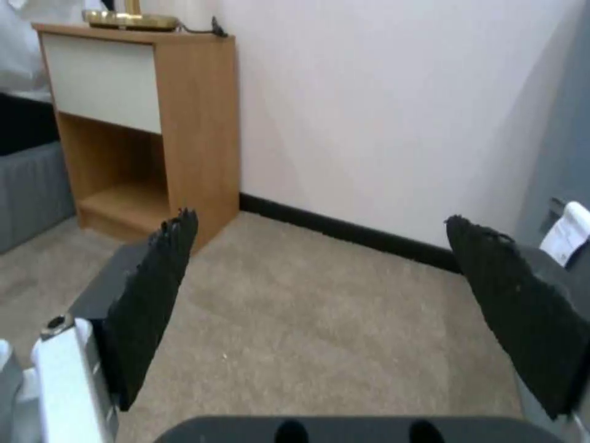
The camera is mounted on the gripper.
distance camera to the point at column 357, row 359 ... 0.618m
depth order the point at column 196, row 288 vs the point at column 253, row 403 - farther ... The point at column 196, row 288
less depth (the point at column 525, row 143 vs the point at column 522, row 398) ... The point at column 522, row 398
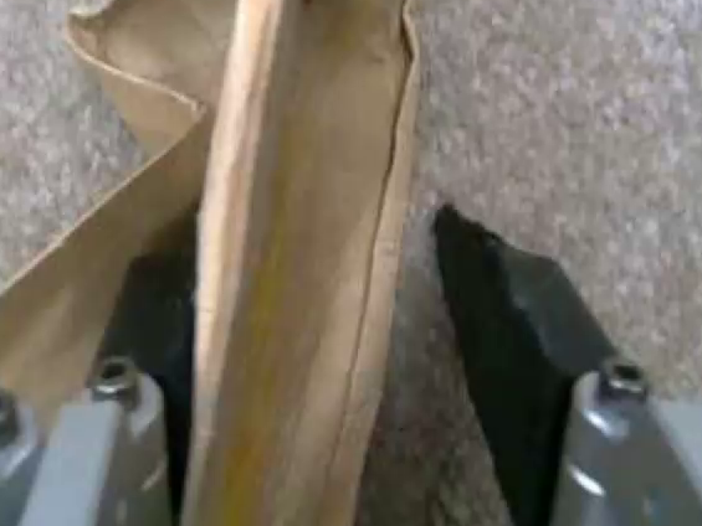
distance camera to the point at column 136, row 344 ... 0.096m
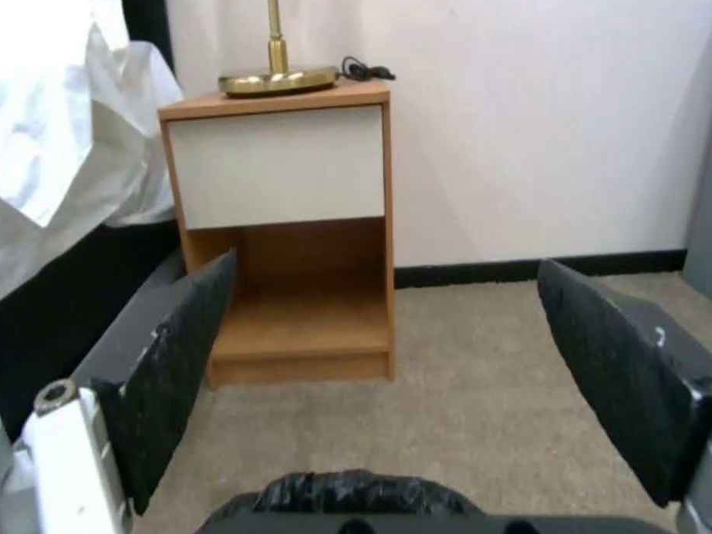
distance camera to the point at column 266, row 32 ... 0.916m
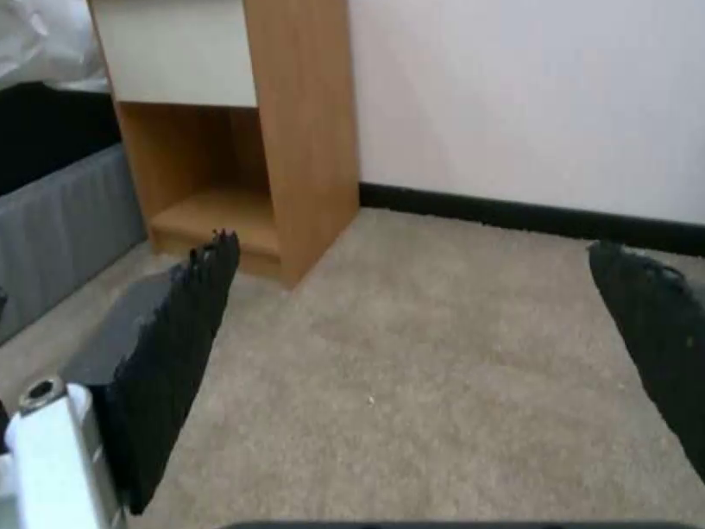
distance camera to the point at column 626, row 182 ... 0.790m
